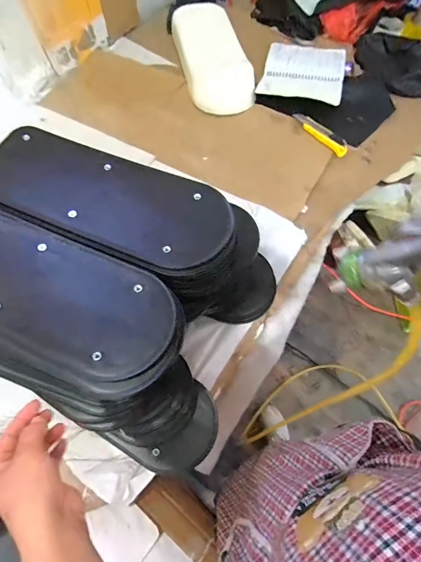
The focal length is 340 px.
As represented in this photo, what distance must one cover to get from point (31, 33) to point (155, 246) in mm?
713

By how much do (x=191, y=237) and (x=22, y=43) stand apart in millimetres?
714

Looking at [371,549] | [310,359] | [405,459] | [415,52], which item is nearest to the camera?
[371,549]

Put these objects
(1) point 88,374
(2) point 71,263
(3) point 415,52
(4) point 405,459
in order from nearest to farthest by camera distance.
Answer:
(4) point 405,459, (1) point 88,374, (2) point 71,263, (3) point 415,52

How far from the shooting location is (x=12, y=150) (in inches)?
22.16

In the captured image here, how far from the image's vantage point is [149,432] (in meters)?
0.533

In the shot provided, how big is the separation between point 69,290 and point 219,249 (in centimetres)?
21.2

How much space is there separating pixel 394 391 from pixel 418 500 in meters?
1.210

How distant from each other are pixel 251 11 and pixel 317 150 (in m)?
0.649

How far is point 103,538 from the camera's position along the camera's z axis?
0.561 meters

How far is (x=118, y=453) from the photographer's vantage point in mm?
552

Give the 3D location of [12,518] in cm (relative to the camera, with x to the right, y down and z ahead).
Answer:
(-16.1, 19.2, 28.0)

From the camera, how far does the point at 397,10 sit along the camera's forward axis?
1.034 meters

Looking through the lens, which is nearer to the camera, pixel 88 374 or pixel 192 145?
pixel 88 374

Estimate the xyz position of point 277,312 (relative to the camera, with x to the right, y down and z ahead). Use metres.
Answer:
(0.133, 0.063, 0.687)

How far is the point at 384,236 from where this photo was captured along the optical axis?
1348 millimetres

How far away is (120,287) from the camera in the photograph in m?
0.463

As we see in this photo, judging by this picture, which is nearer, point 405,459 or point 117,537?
point 405,459

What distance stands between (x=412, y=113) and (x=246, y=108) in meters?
0.390

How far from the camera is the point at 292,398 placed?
1275mm

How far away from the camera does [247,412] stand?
1200 millimetres

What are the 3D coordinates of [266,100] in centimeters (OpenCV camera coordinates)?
(13.6, -43.7, 83.7)
